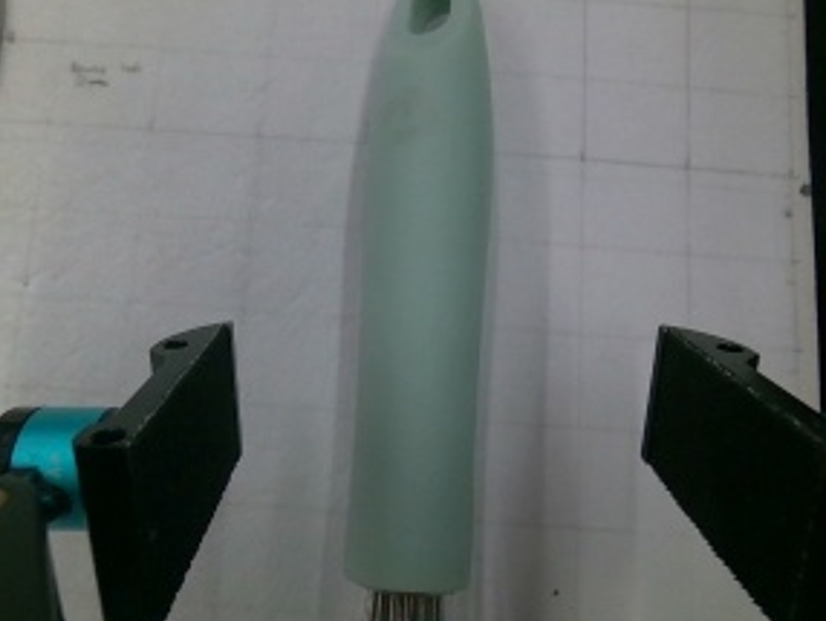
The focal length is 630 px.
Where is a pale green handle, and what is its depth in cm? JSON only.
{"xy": [428, 96], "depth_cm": 11.7}
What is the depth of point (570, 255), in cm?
13.6
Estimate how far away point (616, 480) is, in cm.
12.9
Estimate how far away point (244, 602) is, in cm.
12.5
